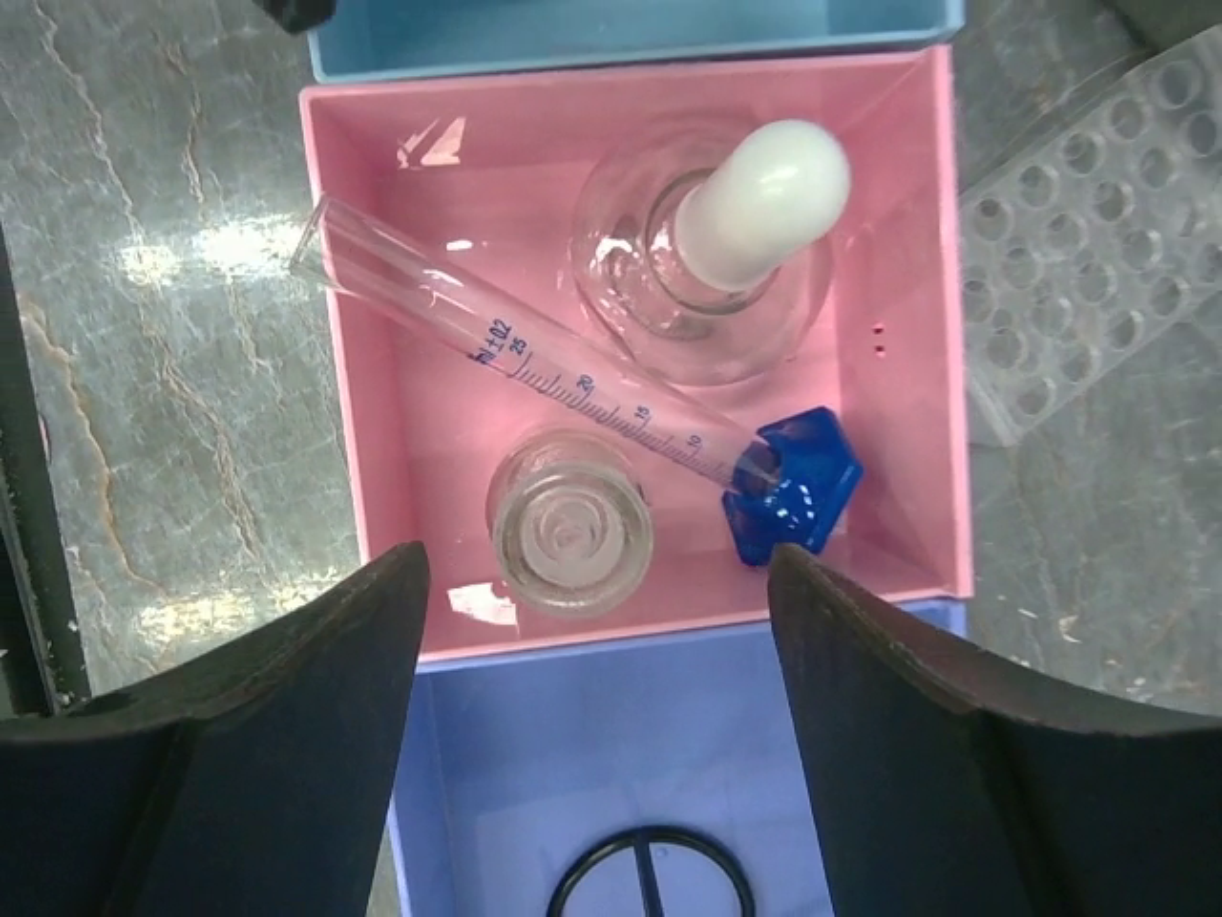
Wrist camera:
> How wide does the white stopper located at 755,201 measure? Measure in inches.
~1.0 in
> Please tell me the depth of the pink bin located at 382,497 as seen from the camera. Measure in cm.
~21.7 cm
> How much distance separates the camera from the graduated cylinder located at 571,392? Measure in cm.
~20.3 cm
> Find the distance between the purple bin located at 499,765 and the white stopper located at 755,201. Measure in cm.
~21.7 cm
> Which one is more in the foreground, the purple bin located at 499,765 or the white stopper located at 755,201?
The white stopper
